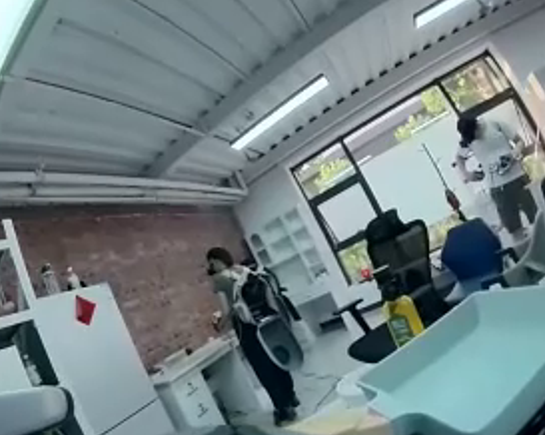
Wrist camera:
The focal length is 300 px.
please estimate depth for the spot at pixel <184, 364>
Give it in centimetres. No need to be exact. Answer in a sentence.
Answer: From where the picture was taken, the spot at pixel <184, 364> is about 212cm away.
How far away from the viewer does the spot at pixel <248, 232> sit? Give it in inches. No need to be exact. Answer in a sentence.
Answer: The spot at pixel <248, 232> sits 184in from the camera.
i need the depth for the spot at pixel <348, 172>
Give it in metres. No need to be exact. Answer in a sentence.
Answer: Measured from the camera, the spot at pixel <348, 172> is 4.49m away.
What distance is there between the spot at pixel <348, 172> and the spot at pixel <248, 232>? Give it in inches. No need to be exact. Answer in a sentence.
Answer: The distance of the spot at pixel <348, 172> from the spot at pixel <248, 232> is about 68in.
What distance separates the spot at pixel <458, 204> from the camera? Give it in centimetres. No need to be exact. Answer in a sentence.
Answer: The z-distance from the camera to the spot at pixel <458, 204> is 336cm.
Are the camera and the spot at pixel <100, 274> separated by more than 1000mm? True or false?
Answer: true
